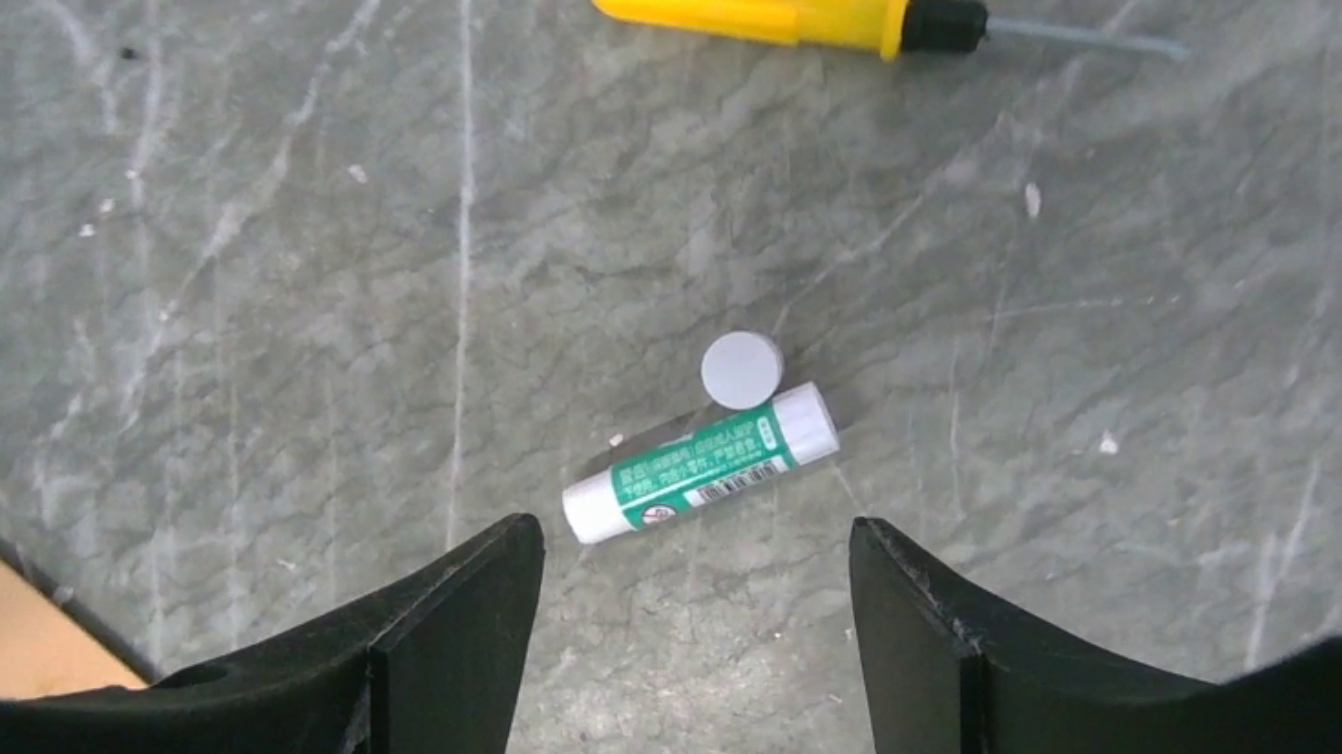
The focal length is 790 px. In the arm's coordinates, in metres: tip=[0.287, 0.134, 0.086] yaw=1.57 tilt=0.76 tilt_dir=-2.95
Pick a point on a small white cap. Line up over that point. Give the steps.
Small white cap: at (742, 364)
Spot straight below the gripper: (746, 478)
Offset right in the image ≈ 0.000 m
Offset up in the image ≈ 0.029 m
Image right, in the arm's axes = (cos(yaw), sin(yaw)) = (cos(1.57), sin(1.57)) = (0.001, 1.000)
Image up, in the arm's axes = (-sin(yaw), cos(yaw)) = (-1.000, 0.001)
Move = offset right × image right + offset up × image up = 0.000 × (0.001, 1.000) + 0.029 × (-1.000, 0.001) = (-0.029, 0.000) m
New position = tip + move = (0.287, 0.134) + (-0.029, 0.000) = (0.258, 0.134) m
Length of the move = √((-0.029)² + 0.000²) = 0.029 m
Lined up before the move (within 0.02 m)? 0.029 ≥ 0.02, so no
